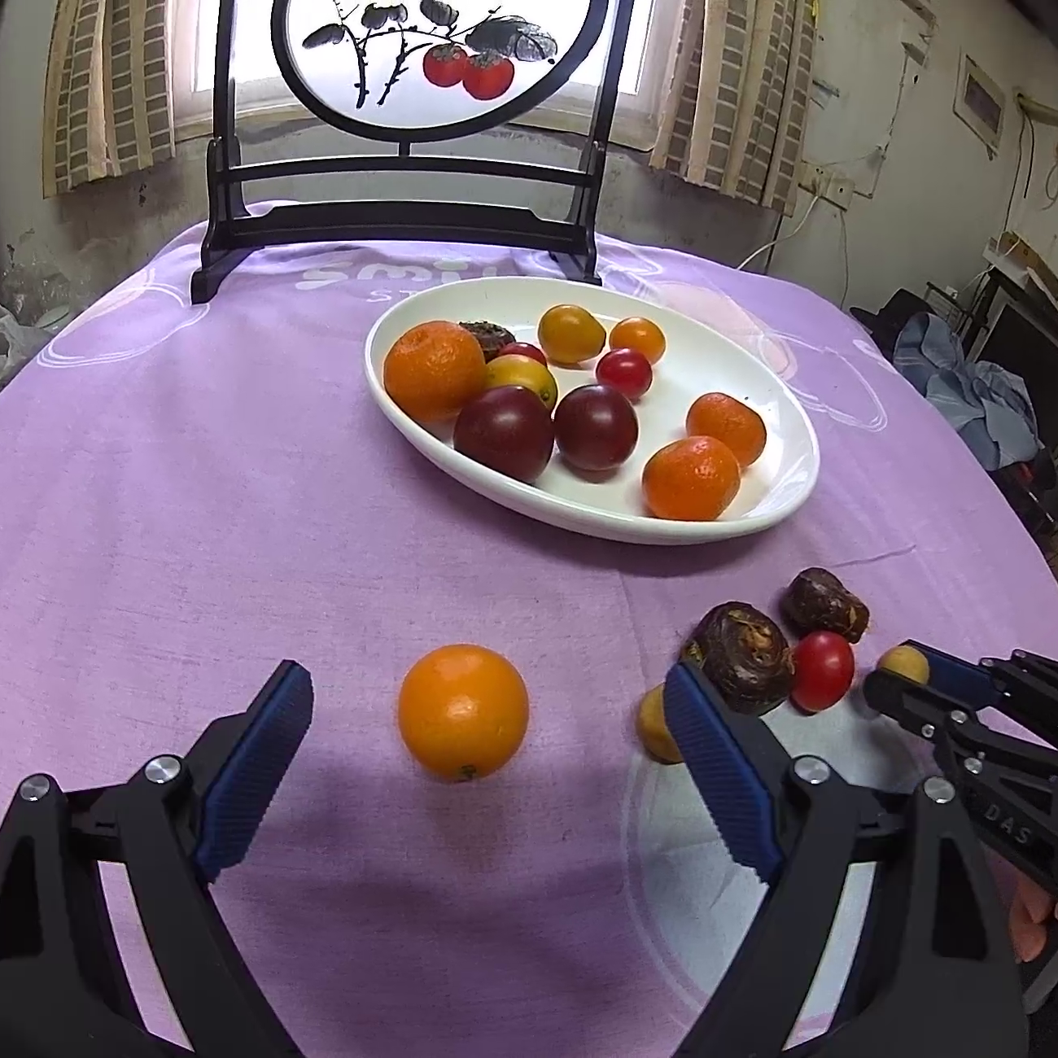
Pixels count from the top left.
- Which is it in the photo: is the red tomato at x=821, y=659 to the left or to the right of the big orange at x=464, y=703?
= right
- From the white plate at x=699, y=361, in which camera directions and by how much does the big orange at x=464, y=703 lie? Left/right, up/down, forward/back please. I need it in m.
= left 0.155, down 0.165, back 0.190
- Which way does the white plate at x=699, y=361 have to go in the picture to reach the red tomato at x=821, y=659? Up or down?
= down
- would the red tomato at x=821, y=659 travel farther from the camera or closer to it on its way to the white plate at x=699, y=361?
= farther
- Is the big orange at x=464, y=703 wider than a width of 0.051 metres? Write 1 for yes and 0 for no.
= 0
